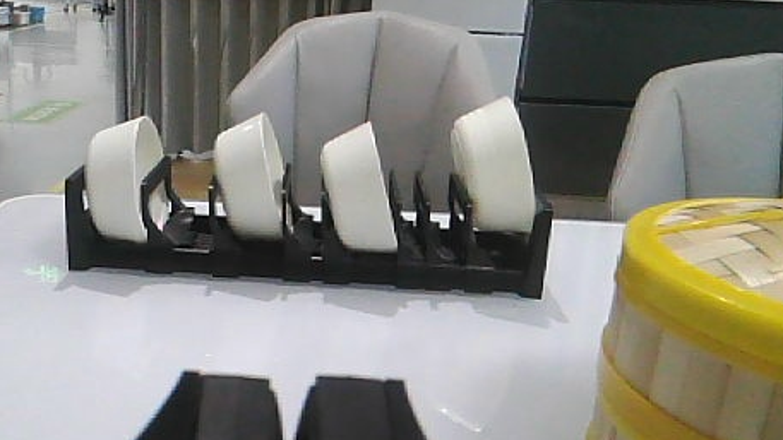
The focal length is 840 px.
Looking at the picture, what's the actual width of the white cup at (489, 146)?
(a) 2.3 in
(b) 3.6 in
(a) 2.3 in
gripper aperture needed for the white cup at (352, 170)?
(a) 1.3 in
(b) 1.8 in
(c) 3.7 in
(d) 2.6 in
(b) 1.8 in
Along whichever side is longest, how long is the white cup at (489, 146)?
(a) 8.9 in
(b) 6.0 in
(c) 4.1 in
(c) 4.1 in
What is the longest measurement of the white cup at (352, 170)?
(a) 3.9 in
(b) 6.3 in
(a) 3.9 in
